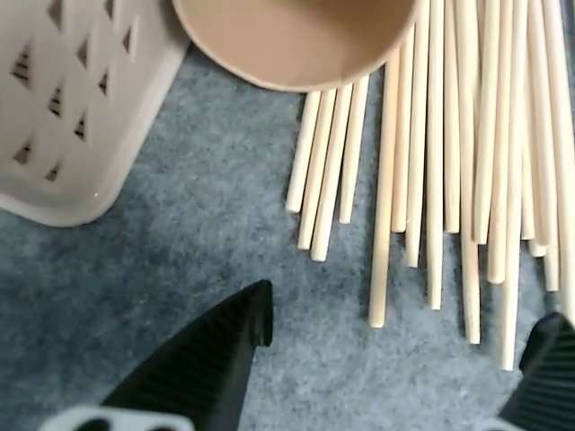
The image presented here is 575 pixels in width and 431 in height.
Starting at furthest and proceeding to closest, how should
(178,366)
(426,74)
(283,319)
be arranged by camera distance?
(426,74) → (283,319) → (178,366)

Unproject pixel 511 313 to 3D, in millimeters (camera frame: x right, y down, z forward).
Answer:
(74, 34, 141)

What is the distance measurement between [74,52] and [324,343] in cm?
11.6

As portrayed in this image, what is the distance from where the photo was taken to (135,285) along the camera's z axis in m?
0.14

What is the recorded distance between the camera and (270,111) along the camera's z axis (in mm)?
158

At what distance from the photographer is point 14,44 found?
0.275 feet

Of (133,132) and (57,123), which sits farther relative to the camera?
(133,132)

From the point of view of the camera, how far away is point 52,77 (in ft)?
0.32

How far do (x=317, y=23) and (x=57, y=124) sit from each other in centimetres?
10.4

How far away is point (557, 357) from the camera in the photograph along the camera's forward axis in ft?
0.30

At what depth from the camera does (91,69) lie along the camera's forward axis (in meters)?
0.11

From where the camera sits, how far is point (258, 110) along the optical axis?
0.517 feet

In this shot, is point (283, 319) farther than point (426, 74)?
No

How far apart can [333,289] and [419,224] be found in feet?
0.13

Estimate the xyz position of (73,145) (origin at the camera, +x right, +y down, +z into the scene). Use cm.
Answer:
(-6.5, -2.0, 11.7)

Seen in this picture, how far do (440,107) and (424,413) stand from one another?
114 millimetres

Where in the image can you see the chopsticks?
[448, 179]

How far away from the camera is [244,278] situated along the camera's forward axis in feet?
0.47
